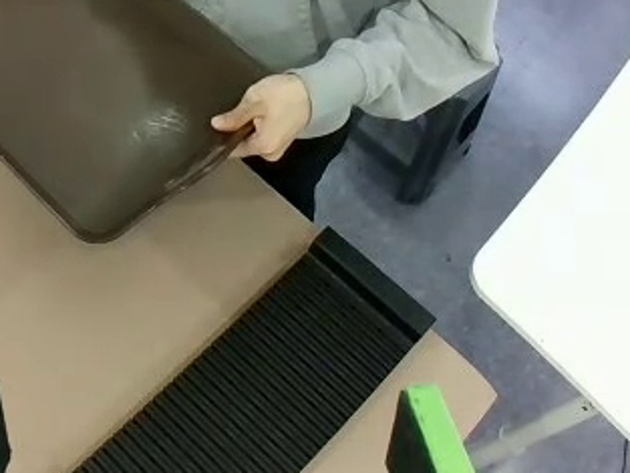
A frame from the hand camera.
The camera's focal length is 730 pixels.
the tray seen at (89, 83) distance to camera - 29.5 inches.
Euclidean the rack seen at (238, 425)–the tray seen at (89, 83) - 16.5 inches.
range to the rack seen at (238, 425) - 31.8 inches.
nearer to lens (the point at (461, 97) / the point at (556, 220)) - The point at (556, 220).
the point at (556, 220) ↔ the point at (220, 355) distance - 20.8 inches.
